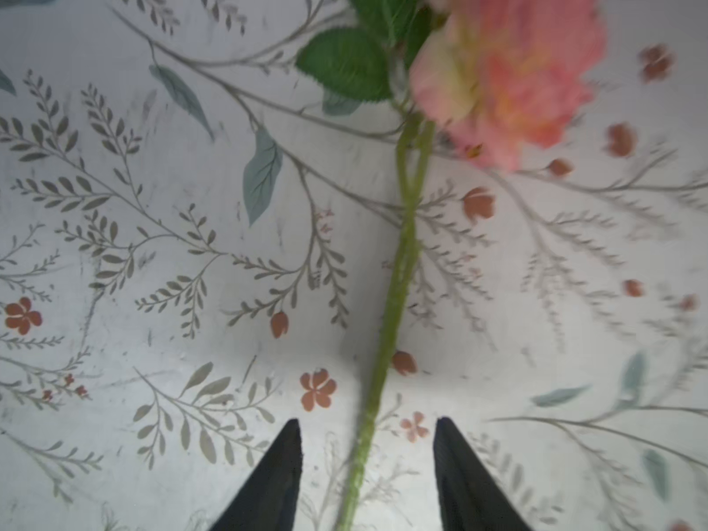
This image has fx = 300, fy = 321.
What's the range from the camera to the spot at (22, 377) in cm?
13.1

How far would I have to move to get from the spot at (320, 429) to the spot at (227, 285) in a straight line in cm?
7.1

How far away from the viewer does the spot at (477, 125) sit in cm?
10.8

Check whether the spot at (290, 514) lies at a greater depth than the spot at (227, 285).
No

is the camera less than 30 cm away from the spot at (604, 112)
Yes

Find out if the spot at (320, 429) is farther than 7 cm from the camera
Yes

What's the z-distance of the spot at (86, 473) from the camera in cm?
12.9

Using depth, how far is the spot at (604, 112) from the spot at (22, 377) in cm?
28.0

